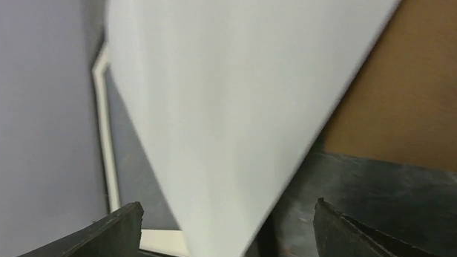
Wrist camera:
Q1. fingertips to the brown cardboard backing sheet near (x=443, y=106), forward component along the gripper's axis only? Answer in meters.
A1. 0.006 meters

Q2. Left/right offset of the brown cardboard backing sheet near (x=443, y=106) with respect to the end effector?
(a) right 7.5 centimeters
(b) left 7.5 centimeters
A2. a

